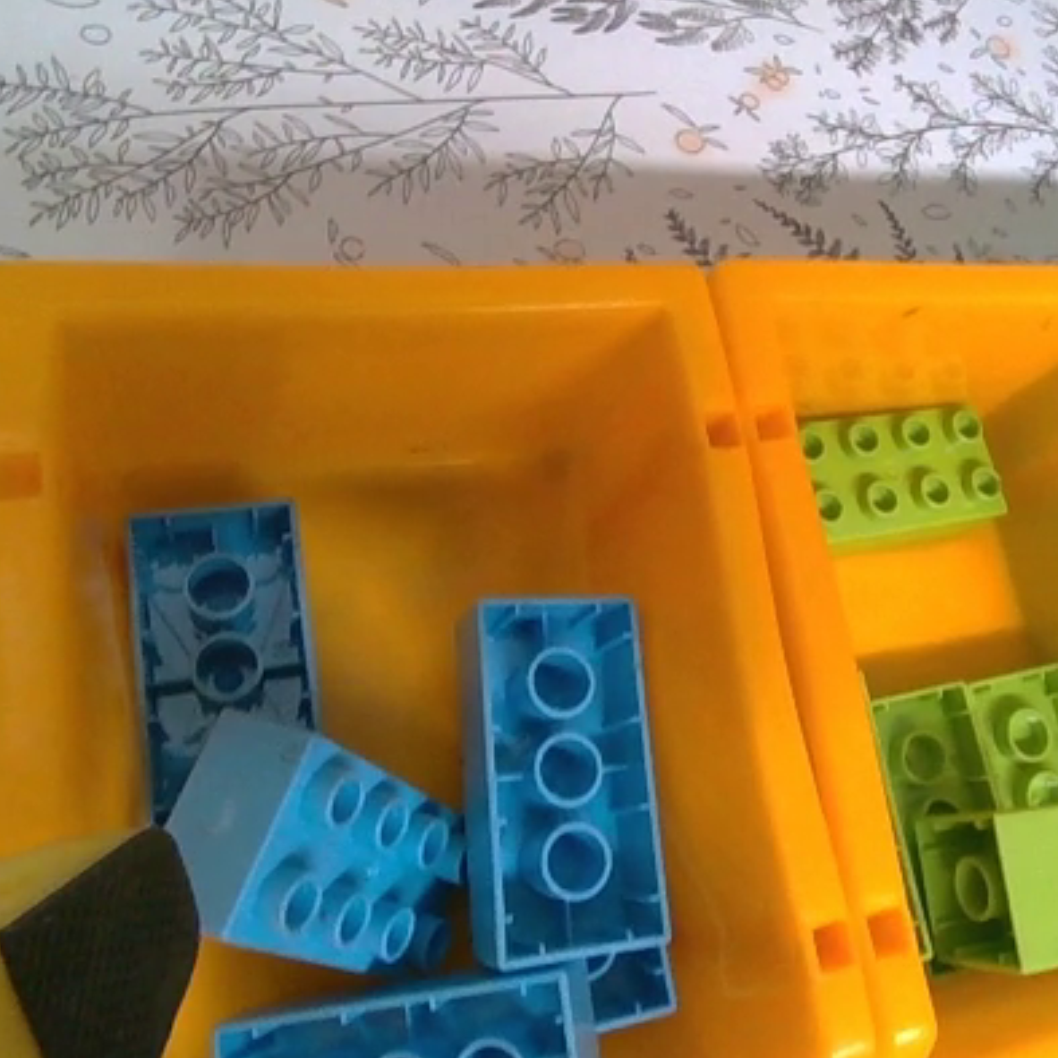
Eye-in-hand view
Which direction, right or left, gets the small blue lego at (323, 860) over to the blue brick at (567, 882)? -> right
Can you tell me if the blue brick at (567, 882) is narrow enough for a gripper that opens to 10 mm? Return a boolean. -> false
Does the small blue lego at (323, 860) come in wider than 60 mm? Return a boolean. -> false
